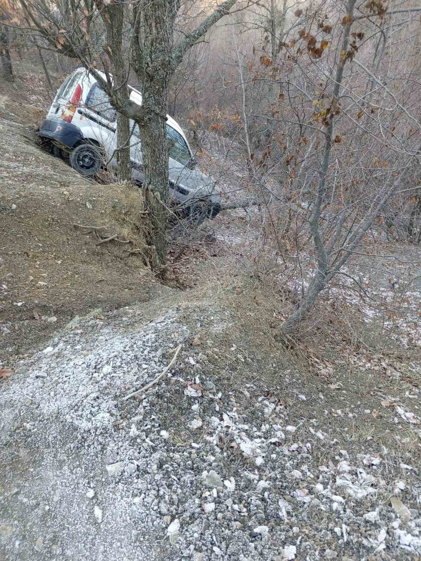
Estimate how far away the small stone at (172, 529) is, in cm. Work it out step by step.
Edge pixels: (176, 518), (171, 543)
Real size ≈ 14.4 cm
Size in the image = √((176 − 171)² + (543 − 518)²) = 25 px
Focal length ≈ 360 px
Distance = focal length × real size / size in the image = 360 × 14.4 / 25 = 207.4 cm
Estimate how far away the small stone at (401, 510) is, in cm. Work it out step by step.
Edge pixels: (391, 498), (409, 520)
Real size ≈ 18.5 cm
Size in the image = √((409 − 391)² + (520 − 498)²) = 28 px
Distance = focal length × real size / size in the image = 360 × 18.5 / 28 = 237.9 cm
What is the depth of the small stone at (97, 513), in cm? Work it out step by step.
Edge pixels: (97, 506), (98, 522)
Real size ≈ 9.7 cm
Size in the image = √((98 − 97)² + (522 − 506)²) = 16 px
Distance = focal length × real size / size in the image = 360 × 9.7 / 16 = 218.2 cm
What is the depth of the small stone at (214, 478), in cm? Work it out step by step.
Edge pixels: (204, 481), (221, 481)
Real size ≈ 10.9 cm
Size in the image = 221 − 204 = 17 px
Distance = focal length × real size / size in the image = 360 × 10.9 / 17 = 230.8 cm
